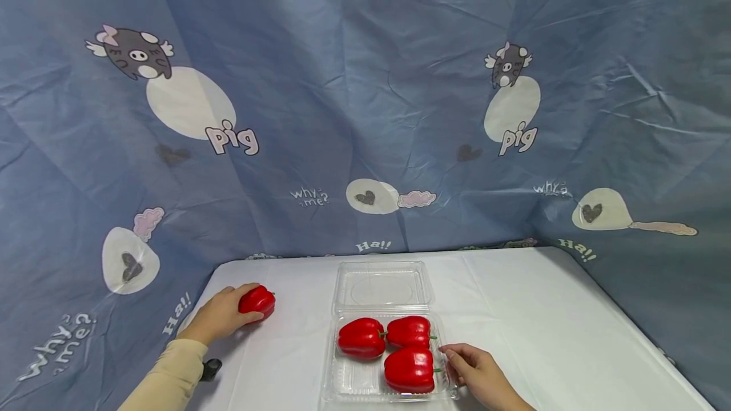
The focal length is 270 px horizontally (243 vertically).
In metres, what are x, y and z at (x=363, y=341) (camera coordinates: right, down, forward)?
(-0.018, 0.284, 0.513)

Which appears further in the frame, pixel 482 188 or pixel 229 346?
pixel 482 188

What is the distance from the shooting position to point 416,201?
629 mm

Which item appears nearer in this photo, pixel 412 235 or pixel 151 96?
pixel 151 96

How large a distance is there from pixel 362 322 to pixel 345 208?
0.278 metres

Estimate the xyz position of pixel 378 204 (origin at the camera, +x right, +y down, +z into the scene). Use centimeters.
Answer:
(1.3, -0.2, 64.0)

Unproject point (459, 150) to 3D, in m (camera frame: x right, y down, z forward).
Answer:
(0.187, -0.131, 0.583)

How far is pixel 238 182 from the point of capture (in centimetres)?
61.6

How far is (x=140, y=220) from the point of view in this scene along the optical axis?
0.515 meters

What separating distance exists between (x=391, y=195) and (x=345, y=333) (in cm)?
32.6

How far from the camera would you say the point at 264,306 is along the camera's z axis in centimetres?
58.6

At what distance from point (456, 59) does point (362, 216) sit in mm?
407

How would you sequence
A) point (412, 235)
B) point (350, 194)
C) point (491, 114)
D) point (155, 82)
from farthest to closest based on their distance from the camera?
point (412, 235), point (350, 194), point (491, 114), point (155, 82)

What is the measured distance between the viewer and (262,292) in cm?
60.2

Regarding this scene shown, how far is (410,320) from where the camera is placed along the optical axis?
0.548 m

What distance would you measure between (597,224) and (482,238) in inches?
10.60

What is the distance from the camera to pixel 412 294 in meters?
0.676

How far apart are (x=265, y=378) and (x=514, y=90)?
0.767m

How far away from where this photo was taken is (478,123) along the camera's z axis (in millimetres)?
540

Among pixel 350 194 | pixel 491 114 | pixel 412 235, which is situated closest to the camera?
pixel 491 114

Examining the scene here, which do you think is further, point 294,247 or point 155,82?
point 294,247

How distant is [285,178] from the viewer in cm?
59.4

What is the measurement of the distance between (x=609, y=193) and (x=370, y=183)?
503mm
